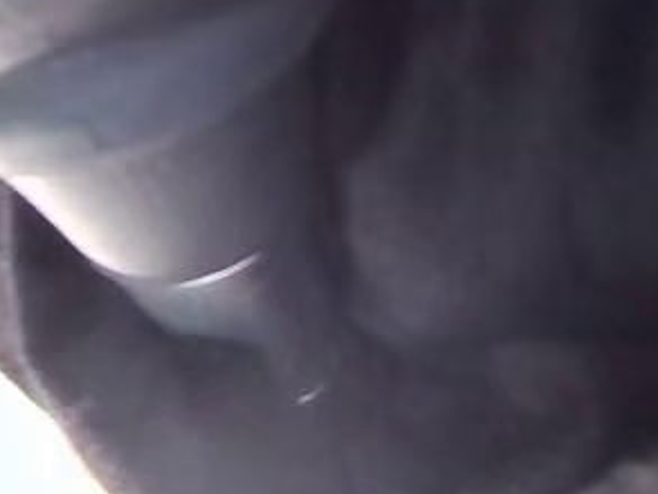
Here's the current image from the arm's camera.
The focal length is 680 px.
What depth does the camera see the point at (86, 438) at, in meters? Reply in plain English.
From the lens, the point at (86, 438) is about 0.083 m away.
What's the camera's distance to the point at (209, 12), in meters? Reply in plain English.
The z-distance from the camera to the point at (209, 12) is 0.058 m.
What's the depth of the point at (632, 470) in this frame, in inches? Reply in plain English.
From where the picture was taken, the point at (632, 470) is about 2.6 in away.
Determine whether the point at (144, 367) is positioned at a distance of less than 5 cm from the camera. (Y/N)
N
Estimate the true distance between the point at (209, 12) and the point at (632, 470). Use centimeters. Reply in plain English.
The direct distance between the point at (209, 12) and the point at (632, 470) works out to 5.7 cm.
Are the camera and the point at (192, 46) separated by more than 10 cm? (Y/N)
N
